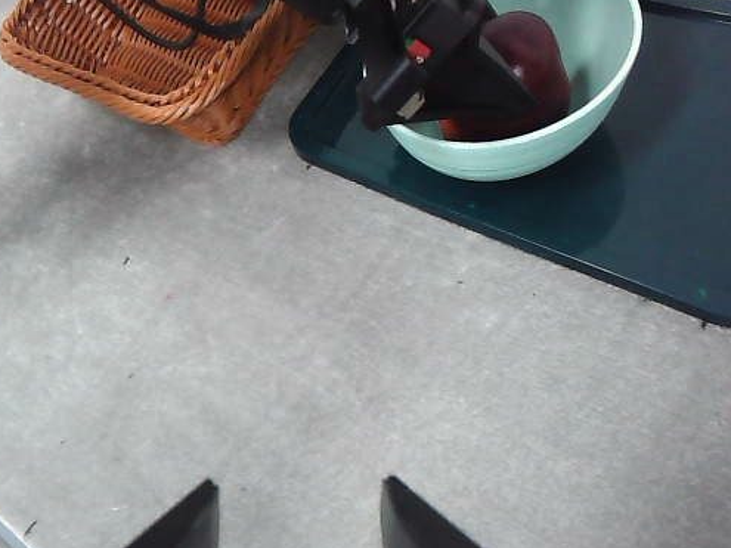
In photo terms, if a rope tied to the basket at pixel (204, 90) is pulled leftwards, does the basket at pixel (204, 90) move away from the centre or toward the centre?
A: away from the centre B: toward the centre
A
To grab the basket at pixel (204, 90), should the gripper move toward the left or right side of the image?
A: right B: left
B
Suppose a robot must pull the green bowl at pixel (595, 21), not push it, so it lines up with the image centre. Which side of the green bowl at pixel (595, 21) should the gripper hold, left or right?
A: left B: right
A
